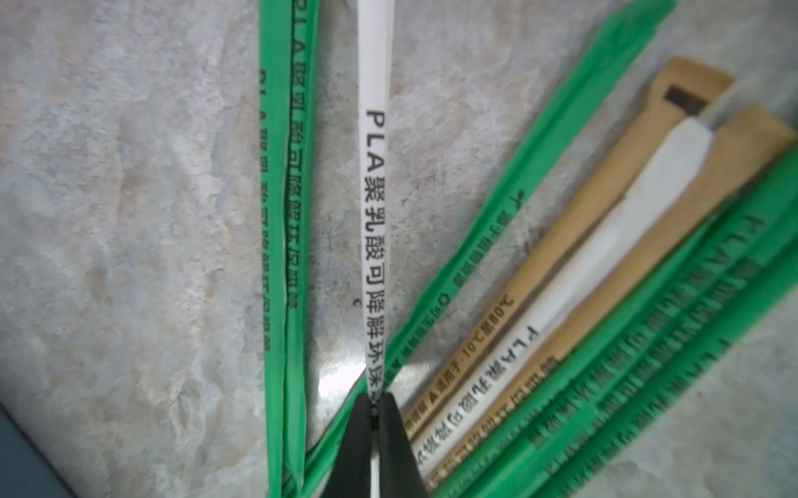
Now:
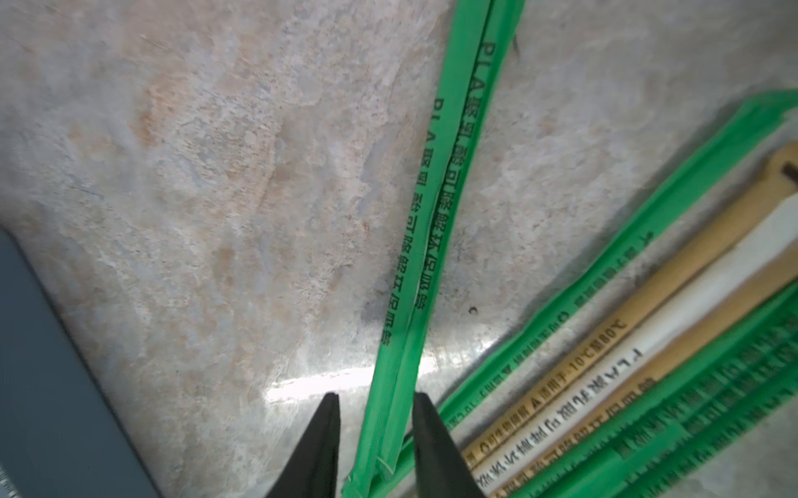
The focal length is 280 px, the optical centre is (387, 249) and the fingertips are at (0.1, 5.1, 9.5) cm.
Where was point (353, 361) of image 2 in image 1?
[247, 370]
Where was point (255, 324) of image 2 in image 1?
[144, 343]
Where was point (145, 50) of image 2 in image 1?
out of view
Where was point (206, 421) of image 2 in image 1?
[122, 446]
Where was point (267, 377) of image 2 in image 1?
[168, 395]
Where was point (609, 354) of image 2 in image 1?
[504, 335]
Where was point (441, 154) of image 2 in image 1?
[277, 133]
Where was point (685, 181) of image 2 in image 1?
[554, 125]
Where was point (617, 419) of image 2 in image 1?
[525, 406]
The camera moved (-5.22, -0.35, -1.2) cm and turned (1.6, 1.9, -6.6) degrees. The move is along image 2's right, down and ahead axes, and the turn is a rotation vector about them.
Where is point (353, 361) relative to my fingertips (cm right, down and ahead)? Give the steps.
Same point in image 1: (247, 370)
Lens distortion: small
Corrected for the turn = (247, 370) rotated by (-1.6, -1.9, 6.6) degrees = (219, 364)
Disparity in x = 219 - 353 = -134 px
Pixels from centre = 219 - 387 = -168 px
Depth = (focal length * move right - pixels from centre * move ahead) / disparity = (280 * (-5.22) - (-168) * (-1.2)) / (-134) = (-1461.6 - 201.6) / (-134) = -1663.2 / (-134) = 12.4 cm
Right of the camera ≈ -1.5 cm
Down from the camera ≈ 4.6 cm
From the fingertips = (right, down, depth) - fingertips = (-1.5, 4.6, 12.4) - (0.1, 5.1, 9.5) = (-1.6, -0.5, 2.9) cm
Would the fingertips close on that exact spot? no
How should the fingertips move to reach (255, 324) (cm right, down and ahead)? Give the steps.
Same point in image 1: (144, 343)
Lens distortion: small
Corrected for the turn = (144, 343) rotated by (-1.6, -1.9, 6.6) degrees = (115, 324)
Disparity in x = 115 - 255 = -140 px
Pixels from centre = 115 - 387 = -272 px
Depth = (focal length * move right - pixels from centre * move ahead) / disparity = (280 * (-5.22) - (-272) * (-1.2)) / (-140) = (-1461.6 - 326.4) / (-140) = -1788 / (-140) = 12.8 cm
Right of the camera ≈ -6.0 cm
Down from the camera ≈ 3.2 cm
From the fingertips = (right, down, depth) - fingertips = (-6.0, 3.2, 12.8) - (0.1, 5.1, 9.5) = (-6.1, -1.9, 3.3) cm
Would the fingertips close on that exact spot? no
